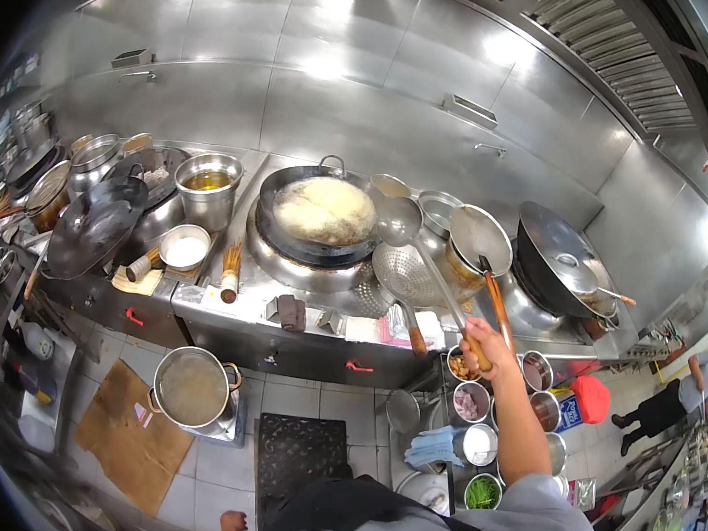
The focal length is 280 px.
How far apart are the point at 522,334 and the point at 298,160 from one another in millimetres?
1369

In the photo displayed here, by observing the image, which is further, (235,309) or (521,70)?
(521,70)

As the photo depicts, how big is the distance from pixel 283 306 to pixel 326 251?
23.4 cm

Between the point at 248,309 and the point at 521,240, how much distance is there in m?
1.15

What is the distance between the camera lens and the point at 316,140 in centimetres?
132.4

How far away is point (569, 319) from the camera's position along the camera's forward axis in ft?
3.63

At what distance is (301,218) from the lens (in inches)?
34.74

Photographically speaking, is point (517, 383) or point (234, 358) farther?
point (234, 358)

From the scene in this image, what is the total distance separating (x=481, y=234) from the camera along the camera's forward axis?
40.17 inches

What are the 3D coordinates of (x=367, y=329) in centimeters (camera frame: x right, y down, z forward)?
(3.8, 18.7, 81.4)

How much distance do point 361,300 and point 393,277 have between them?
0.498 ft

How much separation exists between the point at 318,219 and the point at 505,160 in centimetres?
104.0

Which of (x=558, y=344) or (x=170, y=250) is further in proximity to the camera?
(x=558, y=344)

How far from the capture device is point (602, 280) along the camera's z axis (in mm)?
954

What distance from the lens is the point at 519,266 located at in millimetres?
1140

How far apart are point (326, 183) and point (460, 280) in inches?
23.67

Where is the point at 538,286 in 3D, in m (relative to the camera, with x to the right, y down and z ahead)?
(0.793, 0.087, 1.035)

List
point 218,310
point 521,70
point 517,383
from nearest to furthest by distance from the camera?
point 517,383 → point 218,310 → point 521,70

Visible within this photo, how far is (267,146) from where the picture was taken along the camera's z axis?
1322 mm

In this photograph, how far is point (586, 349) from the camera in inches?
40.99

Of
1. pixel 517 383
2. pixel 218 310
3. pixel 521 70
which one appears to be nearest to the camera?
pixel 517 383

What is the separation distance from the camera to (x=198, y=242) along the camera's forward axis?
767 mm

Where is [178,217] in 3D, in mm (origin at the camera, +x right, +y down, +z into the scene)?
(-696, -192, 949)
